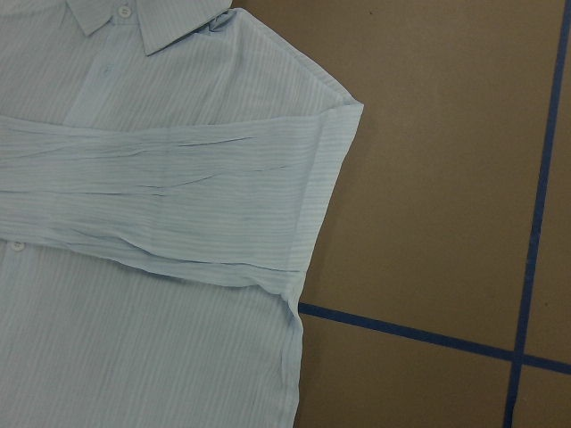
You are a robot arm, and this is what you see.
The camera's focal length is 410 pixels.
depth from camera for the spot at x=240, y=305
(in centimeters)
38.8 centimeters
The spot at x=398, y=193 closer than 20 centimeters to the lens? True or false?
false
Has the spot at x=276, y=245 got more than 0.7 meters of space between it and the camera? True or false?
false
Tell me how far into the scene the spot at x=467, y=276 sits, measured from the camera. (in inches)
16.0 inches
